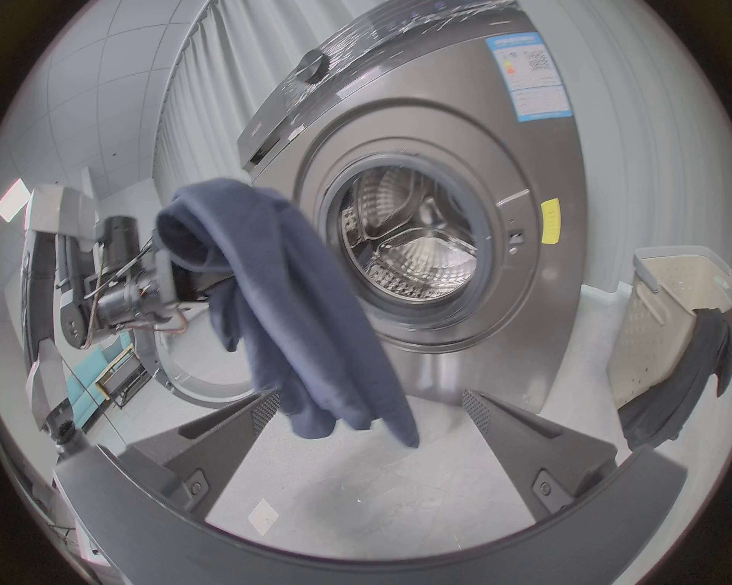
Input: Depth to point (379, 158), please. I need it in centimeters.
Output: 25.2 cm
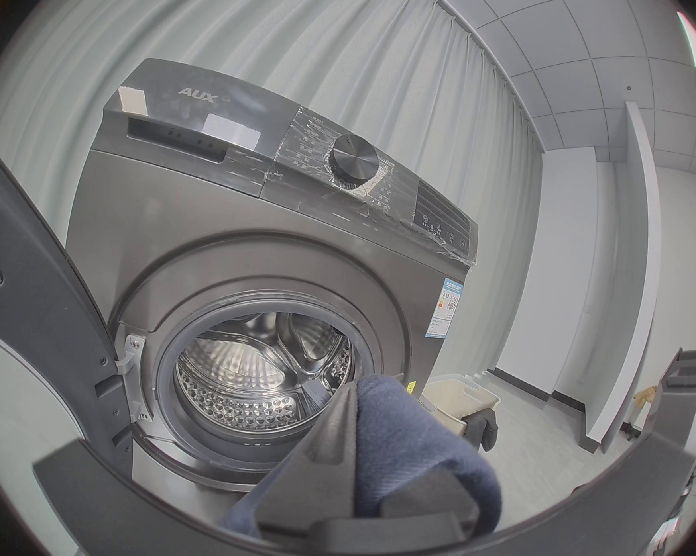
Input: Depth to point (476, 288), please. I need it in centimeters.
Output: 135.1 cm
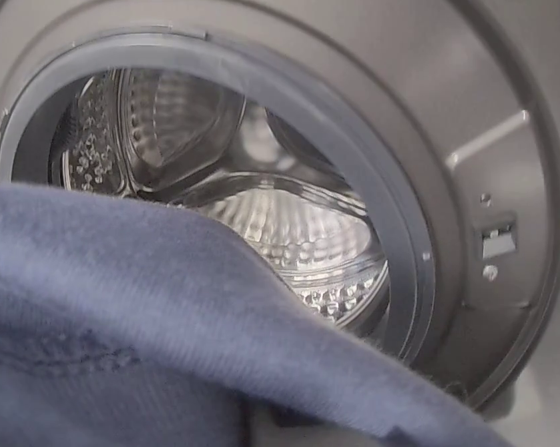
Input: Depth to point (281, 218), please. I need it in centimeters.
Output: 53.2 cm
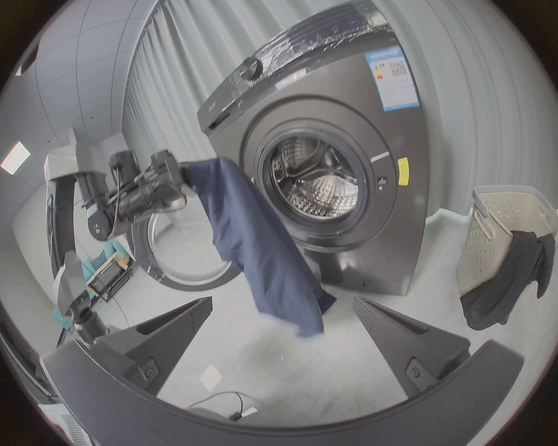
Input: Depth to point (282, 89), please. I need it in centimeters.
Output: 26.1 cm
